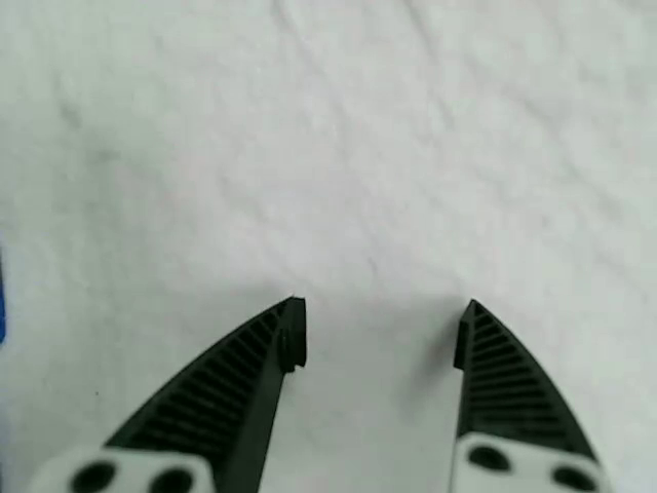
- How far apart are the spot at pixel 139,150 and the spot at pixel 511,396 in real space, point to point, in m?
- around 0.133 meters
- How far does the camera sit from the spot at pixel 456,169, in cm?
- around 13.9 centimeters
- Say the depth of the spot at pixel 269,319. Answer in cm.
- around 12.4 centimeters
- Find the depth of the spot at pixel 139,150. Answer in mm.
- around 155 millimeters
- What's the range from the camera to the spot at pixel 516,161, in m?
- around 0.136 meters
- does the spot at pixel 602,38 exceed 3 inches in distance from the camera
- yep
